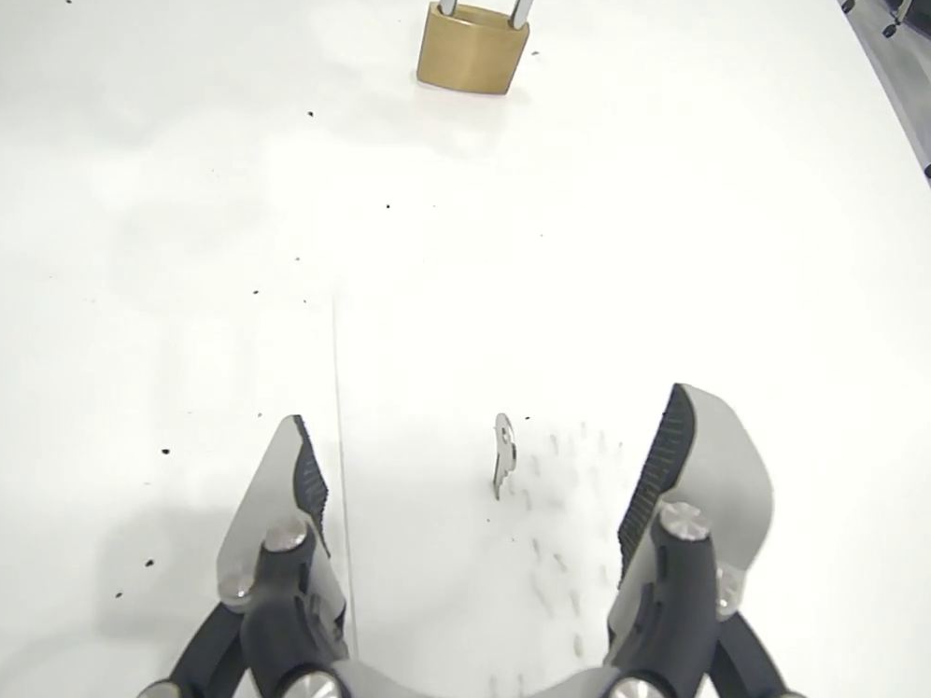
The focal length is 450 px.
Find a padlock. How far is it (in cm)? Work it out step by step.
Position in the image: (472, 48)
Edge pixels: (433, 2), (526, 22)
Size in the image = sqrt((526 - 433)**2 + (22 - 2)**2) = 95 px
Actual size ~ 4.0 cm
Distance = focal length * actual size / size in the image = 450 * 4.0 / 95 = 18.9 cm
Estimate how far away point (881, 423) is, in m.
0.24
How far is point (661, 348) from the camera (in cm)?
20.4
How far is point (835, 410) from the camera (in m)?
0.23
